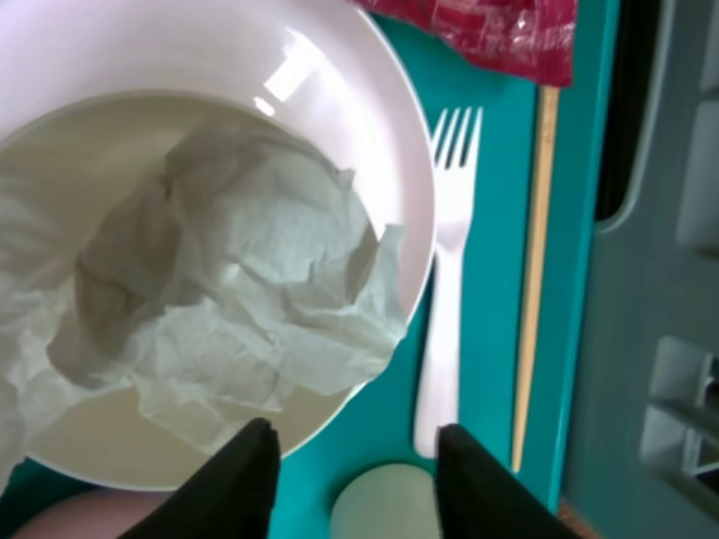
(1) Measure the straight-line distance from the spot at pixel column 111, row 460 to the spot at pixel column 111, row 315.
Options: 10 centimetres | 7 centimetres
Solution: 7 centimetres
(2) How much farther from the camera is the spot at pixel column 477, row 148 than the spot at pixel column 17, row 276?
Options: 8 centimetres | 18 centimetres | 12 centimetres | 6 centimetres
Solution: 8 centimetres
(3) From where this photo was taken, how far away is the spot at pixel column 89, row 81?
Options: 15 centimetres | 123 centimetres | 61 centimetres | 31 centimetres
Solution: 15 centimetres
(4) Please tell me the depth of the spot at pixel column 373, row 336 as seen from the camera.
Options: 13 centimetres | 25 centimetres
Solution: 13 centimetres
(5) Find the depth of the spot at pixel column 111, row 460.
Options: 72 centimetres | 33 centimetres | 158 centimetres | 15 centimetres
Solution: 15 centimetres
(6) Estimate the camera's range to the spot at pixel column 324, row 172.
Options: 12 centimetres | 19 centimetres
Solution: 12 centimetres
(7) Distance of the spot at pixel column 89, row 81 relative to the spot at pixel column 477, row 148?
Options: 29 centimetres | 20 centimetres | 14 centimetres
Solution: 14 centimetres
